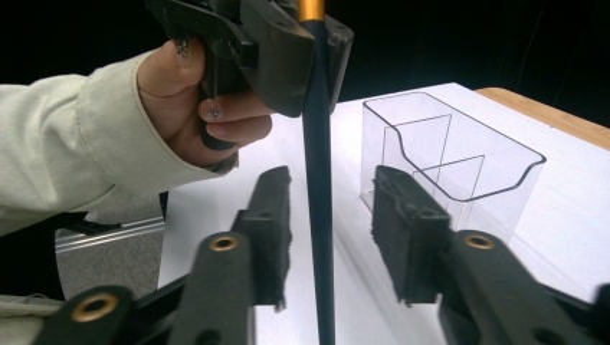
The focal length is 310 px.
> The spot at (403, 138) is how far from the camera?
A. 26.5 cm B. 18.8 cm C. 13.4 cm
A
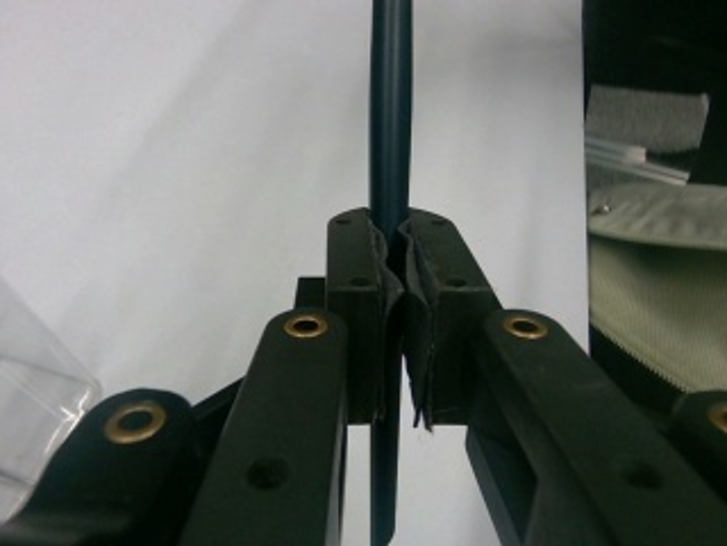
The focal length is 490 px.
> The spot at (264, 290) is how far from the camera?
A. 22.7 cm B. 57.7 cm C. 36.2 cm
A
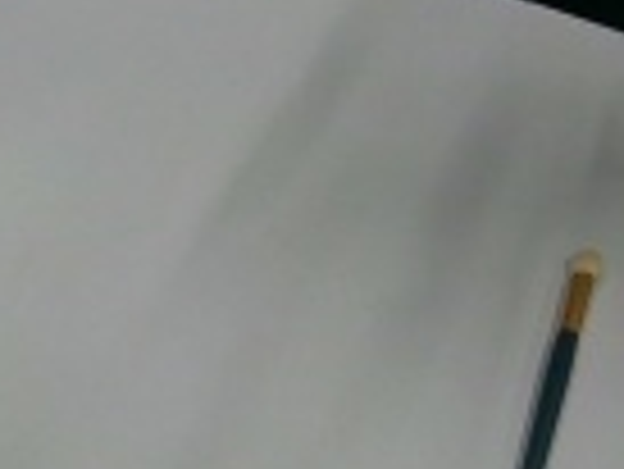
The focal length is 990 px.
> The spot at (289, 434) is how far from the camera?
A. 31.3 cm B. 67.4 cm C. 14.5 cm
A
